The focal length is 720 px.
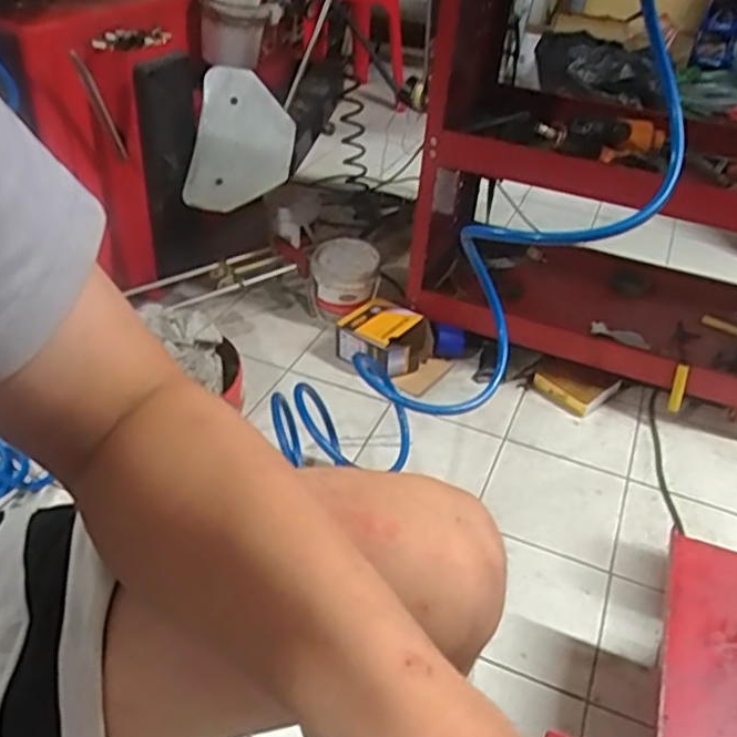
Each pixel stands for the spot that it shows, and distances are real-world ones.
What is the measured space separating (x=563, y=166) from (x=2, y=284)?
0.937 metres

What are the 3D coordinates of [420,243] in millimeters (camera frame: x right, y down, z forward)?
(90, -216, 1243)

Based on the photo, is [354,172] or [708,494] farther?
[354,172]

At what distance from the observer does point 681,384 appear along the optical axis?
1166 mm

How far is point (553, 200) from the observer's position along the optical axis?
66.23 inches

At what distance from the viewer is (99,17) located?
3.576 feet

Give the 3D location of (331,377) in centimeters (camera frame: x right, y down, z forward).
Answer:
(-6.5, 1.6, 127.3)

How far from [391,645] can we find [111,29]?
1121mm

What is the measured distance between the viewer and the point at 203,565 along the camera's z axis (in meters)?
0.266

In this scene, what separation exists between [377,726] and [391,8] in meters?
2.221

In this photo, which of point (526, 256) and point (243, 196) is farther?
point (526, 256)

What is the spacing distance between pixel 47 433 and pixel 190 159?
957 mm

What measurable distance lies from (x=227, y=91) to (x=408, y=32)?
56.70 inches

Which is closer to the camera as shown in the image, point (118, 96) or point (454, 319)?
point (118, 96)

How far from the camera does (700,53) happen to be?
87.67 inches

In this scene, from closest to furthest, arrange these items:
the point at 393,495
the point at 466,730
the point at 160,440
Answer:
the point at 466,730
the point at 160,440
the point at 393,495

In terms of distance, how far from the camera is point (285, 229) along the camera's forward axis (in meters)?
1.499

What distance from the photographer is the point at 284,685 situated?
0.230m

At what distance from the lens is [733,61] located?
217.2cm

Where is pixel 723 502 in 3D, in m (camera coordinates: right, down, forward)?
(0.530, 0.200, 1.066)

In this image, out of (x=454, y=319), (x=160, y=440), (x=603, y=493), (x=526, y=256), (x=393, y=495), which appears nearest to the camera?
(x=160, y=440)

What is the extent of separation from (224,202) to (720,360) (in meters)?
0.867

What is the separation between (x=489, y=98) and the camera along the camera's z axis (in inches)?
53.10
